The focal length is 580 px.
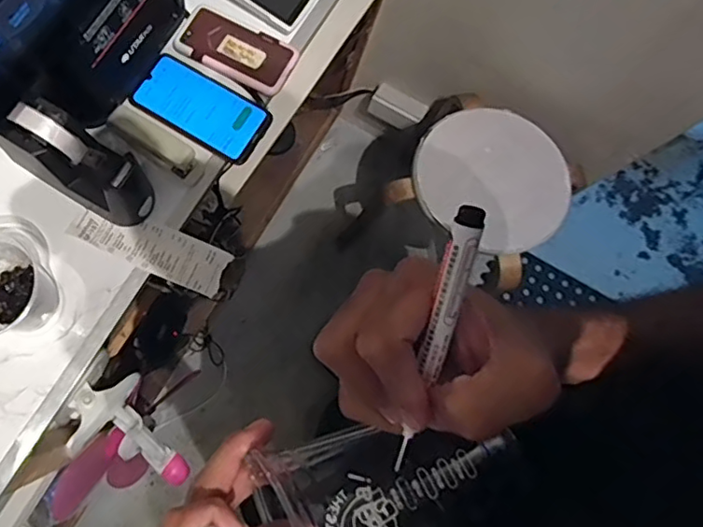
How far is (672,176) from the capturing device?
65.03 inches

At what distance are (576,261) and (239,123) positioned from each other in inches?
43.68

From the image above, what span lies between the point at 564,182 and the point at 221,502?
1002 millimetres

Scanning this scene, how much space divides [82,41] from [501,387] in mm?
483

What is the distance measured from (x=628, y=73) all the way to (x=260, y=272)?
81.1 centimetres

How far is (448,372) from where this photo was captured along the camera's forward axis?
278 millimetres

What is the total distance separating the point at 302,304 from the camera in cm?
140.3

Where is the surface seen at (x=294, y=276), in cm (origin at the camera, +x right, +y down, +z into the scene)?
(-14.6, 2.8, 140.9)

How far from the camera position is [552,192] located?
113.3 centimetres

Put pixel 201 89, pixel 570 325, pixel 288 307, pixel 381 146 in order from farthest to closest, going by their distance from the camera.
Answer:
1. pixel 381 146
2. pixel 288 307
3. pixel 201 89
4. pixel 570 325

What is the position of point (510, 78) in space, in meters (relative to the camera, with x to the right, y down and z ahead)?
(0.285, -0.352, 1.151)

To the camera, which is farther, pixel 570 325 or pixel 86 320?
pixel 86 320

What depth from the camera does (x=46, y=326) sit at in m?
0.556

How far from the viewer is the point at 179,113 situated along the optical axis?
0.622 m

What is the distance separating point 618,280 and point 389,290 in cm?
140.1

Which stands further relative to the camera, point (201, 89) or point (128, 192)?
point (201, 89)

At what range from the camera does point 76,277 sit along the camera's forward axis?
0.576m

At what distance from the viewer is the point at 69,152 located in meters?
0.497

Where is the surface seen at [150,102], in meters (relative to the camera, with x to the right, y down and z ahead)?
(-0.229, -0.184, 0.617)

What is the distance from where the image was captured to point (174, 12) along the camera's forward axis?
612 mm

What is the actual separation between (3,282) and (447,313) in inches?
18.78

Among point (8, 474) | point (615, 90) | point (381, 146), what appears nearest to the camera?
point (8, 474)

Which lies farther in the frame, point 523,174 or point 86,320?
point 523,174
